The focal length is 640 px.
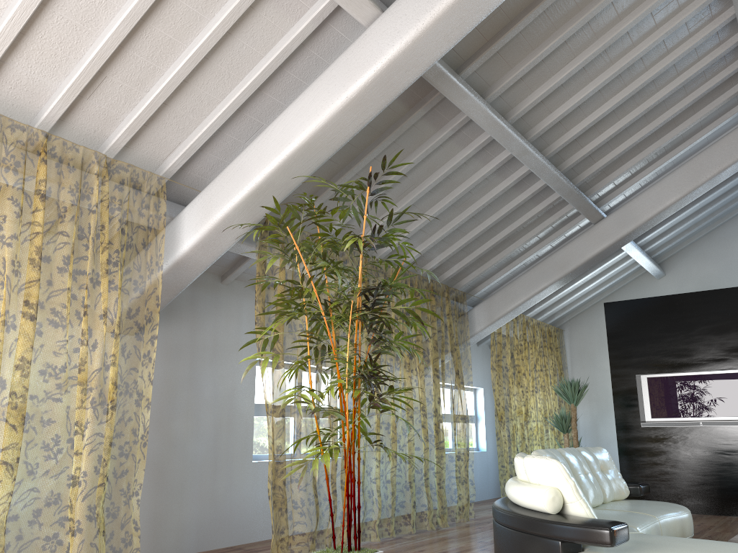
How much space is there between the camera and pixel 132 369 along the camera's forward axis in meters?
9.00

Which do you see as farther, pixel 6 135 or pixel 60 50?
pixel 6 135

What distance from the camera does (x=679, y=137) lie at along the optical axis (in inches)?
267

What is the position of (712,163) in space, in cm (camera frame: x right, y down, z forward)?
(352, -116, 655)

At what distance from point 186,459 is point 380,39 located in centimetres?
353

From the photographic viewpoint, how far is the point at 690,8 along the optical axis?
16.5ft

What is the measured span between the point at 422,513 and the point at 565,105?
22.4 ft

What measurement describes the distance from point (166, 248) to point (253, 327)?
173 centimetres

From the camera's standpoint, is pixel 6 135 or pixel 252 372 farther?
pixel 6 135

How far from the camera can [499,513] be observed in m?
3.42

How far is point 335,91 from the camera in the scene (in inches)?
147

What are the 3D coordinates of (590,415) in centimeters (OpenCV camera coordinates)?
(344, 216, 993)

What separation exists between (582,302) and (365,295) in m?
7.30

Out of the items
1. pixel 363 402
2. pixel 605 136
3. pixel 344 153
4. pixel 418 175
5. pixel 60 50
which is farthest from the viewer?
pixel 605 136

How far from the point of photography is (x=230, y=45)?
12.4 ft

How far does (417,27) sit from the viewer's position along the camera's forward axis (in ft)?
11.4

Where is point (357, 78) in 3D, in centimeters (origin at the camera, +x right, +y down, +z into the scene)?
(-6, -113, 364)

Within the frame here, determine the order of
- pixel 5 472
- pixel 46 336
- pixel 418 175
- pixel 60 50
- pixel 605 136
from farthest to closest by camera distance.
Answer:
pixel 5 472, pixel 46 336, pixel 605 136, pixel 418 175, pixel 60 50

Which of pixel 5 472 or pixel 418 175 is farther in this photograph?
pixel 5 472

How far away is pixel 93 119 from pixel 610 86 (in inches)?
165

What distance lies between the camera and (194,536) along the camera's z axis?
5084 mm

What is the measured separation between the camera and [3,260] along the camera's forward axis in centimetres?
911

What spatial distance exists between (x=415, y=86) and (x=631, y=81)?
2.23 metres
